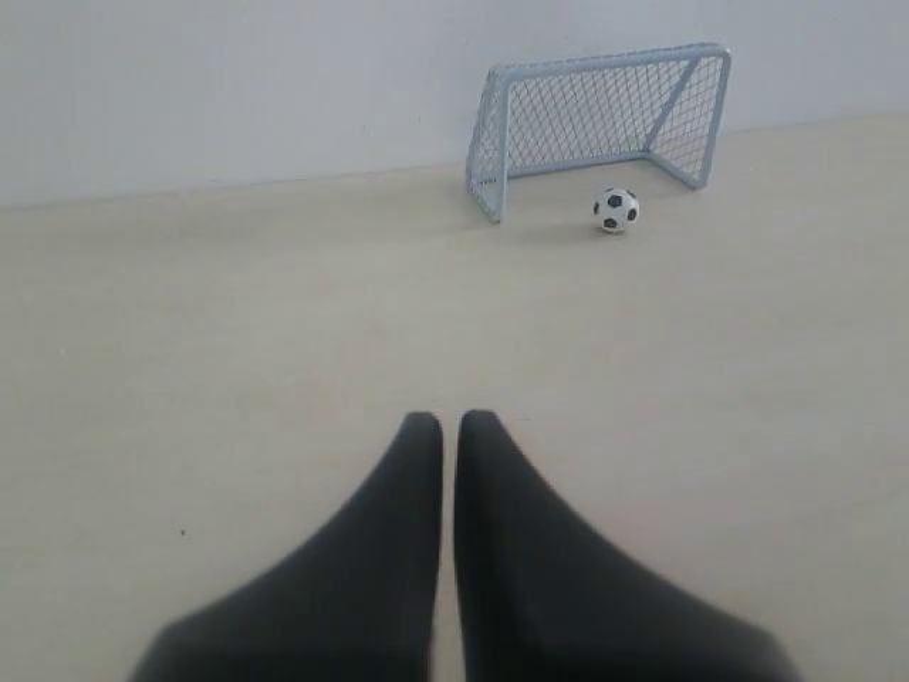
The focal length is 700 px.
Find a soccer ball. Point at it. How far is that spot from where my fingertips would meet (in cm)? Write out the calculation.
Where the fingertips would meet: pixel (461, 495), depth ≈ 12.0 cm
Soccer ball: pixel (617, 206), depth ≈ 56.3 cm
Ahead = object depth - fingertip depth = 56.3 - 12.0 = 44.3 cm
Right of the fingertips ≈ 13.1 cm
Down from the fingertips ≈ -11.4 cm
Distance = √(ahead² + right² + down²) = √(44.3² + 13.1² + (-11.4)²) = 47.6 cm
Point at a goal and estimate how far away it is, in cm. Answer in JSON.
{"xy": [550, 117], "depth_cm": 65.1}
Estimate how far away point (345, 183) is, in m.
0.652
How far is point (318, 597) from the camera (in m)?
0.062
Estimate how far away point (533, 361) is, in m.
0.425
